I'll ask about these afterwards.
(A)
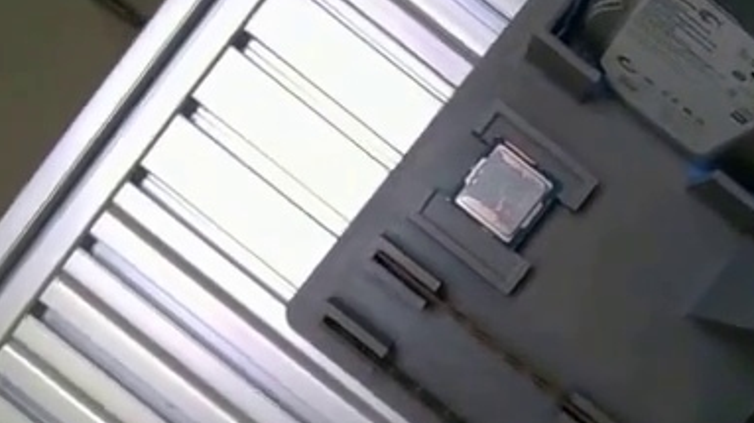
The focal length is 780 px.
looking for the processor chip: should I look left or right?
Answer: right
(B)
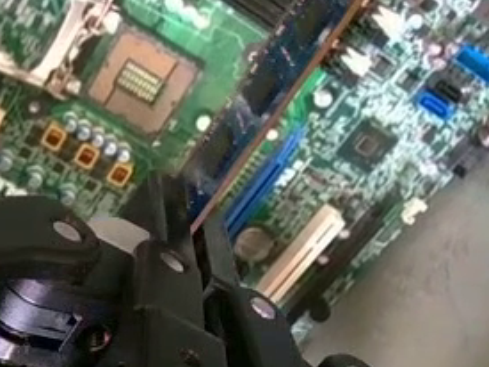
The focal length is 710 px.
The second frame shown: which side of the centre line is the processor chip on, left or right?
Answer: left
